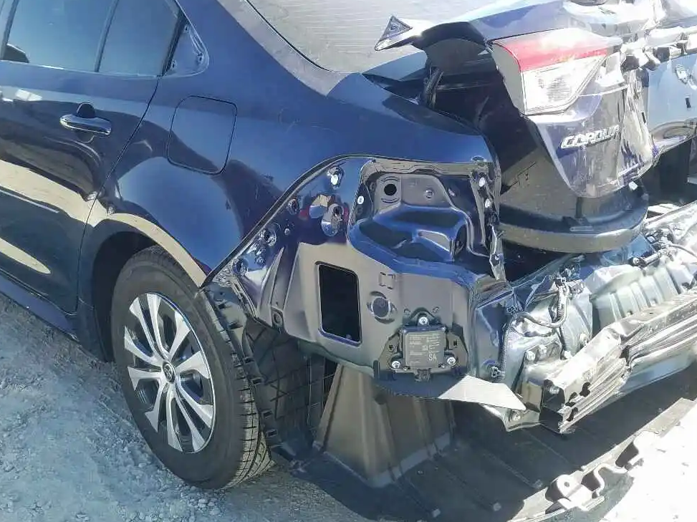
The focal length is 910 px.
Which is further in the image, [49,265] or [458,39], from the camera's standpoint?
[49,265]

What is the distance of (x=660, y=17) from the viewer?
8.60ft

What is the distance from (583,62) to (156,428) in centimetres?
177

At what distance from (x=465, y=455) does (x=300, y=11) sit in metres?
1.38

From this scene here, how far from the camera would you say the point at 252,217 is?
243 cm

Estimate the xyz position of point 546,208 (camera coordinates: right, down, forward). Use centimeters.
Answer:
(54, -14, 247)

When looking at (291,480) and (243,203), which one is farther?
(291,480)

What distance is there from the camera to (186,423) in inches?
114

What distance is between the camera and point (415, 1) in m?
2.89

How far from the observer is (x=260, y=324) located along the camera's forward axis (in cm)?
254

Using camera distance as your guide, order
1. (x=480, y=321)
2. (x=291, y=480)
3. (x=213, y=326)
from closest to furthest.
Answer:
(x=480, y=321)
(x=213, y=326)
(x=291, y=480)

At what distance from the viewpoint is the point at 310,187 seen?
7.58 feet

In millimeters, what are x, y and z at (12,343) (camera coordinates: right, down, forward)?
(-1451, 355, 3915)

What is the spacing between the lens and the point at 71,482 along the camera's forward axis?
3.04 meters

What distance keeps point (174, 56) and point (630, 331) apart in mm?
1548

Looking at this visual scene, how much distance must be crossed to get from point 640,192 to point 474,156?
0.81 metres

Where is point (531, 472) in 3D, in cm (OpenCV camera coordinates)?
(50, 57, 252)

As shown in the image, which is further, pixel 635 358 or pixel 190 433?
pixel 190 433

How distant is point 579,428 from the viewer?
8.87 ft

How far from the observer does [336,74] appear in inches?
95.4

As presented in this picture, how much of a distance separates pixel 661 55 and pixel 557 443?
1143 millimetres

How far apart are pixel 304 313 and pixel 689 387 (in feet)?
4.48

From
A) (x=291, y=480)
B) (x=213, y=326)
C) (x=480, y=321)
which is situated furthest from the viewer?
(x=291, y=480)
